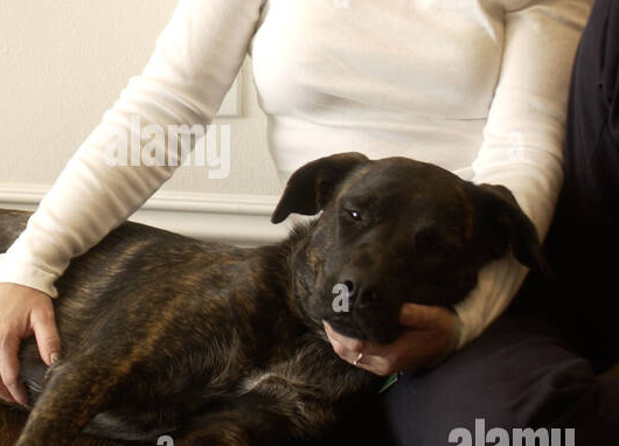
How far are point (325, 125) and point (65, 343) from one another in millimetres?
712

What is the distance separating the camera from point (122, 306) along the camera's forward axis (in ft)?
7.97

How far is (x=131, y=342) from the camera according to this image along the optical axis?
233cm

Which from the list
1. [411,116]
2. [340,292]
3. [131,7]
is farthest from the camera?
[131,7]

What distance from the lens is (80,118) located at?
311 centimetres

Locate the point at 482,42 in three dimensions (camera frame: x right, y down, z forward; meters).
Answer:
(0.35, -0.37, 2.56)

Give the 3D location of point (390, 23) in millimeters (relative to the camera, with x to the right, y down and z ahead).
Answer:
(165, -412, 2563)

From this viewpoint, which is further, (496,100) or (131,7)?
(131,7)

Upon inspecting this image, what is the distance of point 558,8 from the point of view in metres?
2.66

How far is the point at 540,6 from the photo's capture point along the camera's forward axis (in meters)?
2.64

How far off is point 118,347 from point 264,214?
3.07ft

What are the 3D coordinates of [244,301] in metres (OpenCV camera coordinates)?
(-0.13, 0.16, 2.44)

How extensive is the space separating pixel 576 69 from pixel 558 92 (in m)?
0.11

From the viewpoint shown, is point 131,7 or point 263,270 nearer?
point 263,270

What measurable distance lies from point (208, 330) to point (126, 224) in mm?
404

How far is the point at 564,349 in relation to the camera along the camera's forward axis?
2.34 metres

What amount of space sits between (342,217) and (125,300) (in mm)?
486

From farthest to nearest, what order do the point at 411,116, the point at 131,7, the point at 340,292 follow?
the point at 131,7
the point at 411,116
the point at 340,292

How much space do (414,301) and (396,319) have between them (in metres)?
0.05

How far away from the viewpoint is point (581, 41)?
2479 mm

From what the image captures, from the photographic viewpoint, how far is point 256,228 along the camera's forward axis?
10.5 feet

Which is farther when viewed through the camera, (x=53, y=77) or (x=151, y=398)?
(x=53, y=77)

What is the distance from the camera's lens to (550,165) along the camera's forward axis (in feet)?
8.18
